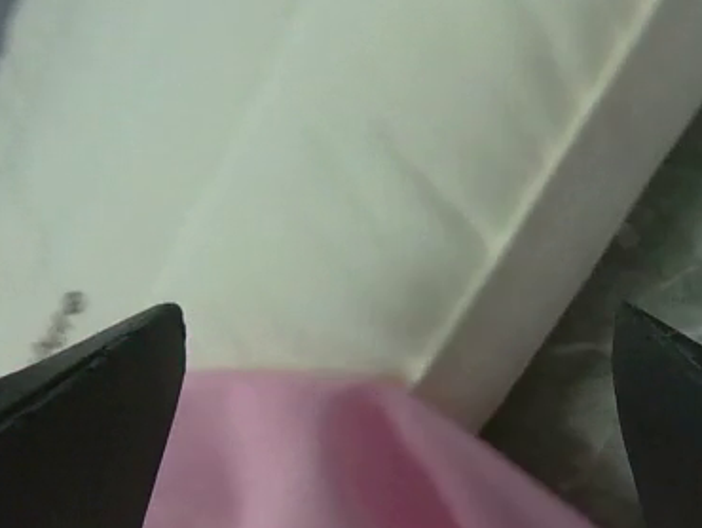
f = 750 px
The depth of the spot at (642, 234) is 20 centimetres.
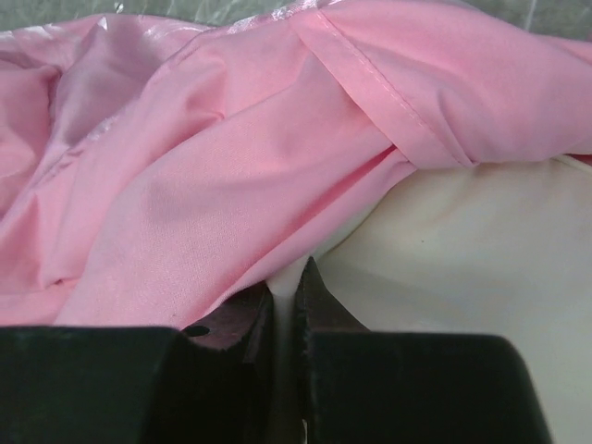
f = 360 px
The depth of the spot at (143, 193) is 12 centimetres.
